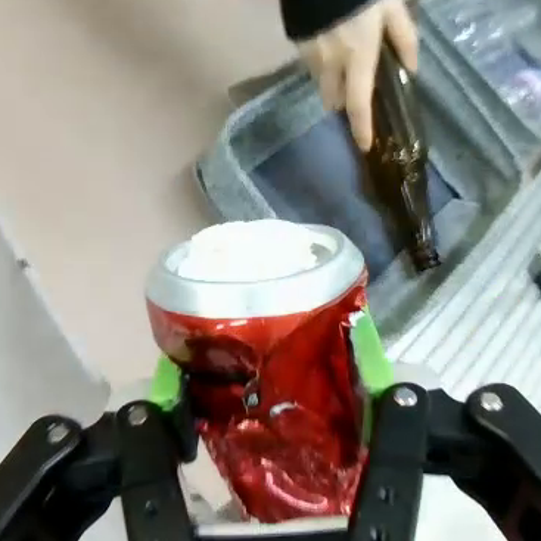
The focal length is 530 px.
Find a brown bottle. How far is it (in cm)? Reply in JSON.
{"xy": [397, 156], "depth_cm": 50.0}
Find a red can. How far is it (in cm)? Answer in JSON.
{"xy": [260, 347], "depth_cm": 10.7}
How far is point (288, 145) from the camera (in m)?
0.509
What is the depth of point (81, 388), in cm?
115.8
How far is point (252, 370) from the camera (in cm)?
11.1
